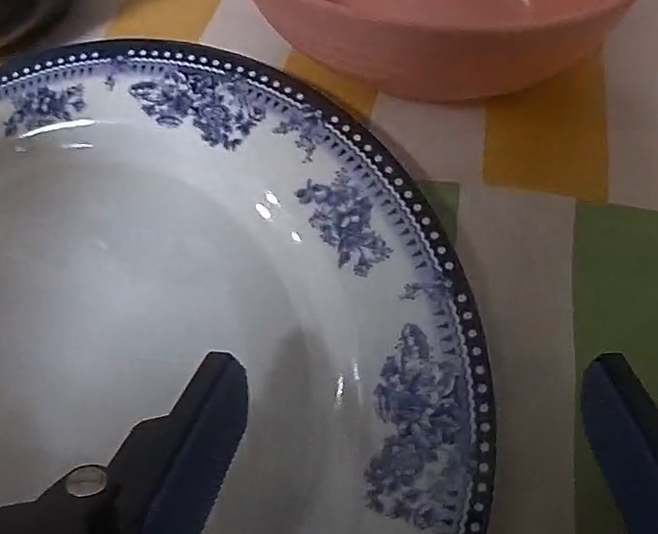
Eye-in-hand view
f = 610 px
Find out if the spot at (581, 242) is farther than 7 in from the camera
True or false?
false
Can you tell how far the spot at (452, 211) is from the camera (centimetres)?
15.8
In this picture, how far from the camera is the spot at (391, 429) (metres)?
0.128
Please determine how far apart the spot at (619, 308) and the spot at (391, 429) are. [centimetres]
6.7
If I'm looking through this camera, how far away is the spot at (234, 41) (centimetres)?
19.2
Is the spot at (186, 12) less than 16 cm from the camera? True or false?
false
